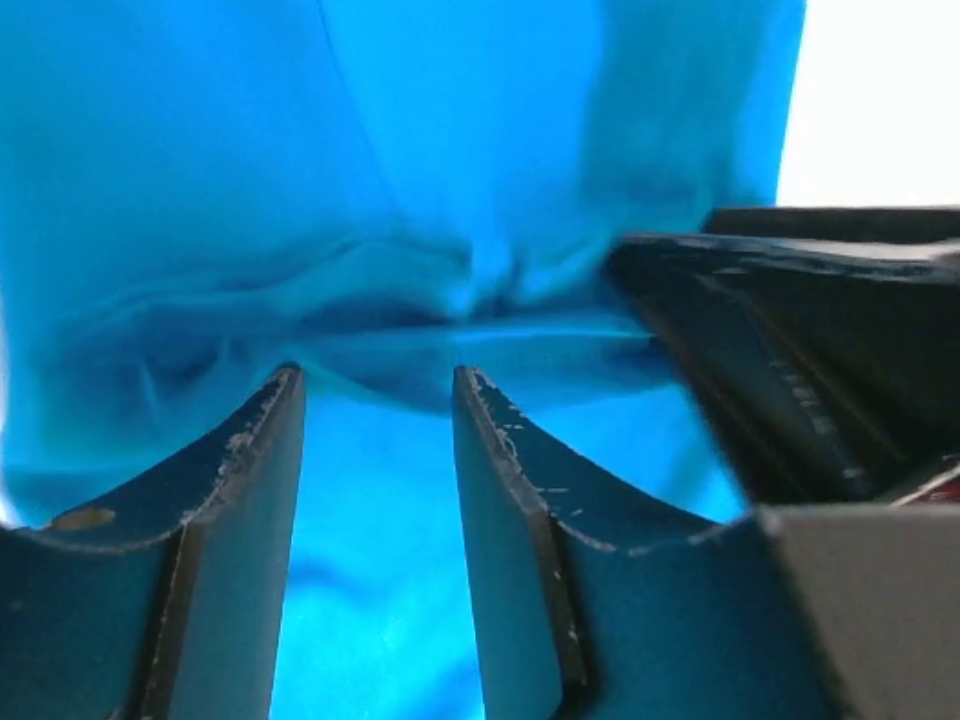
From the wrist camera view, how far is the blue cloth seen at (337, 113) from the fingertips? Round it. 0.06 metres away.
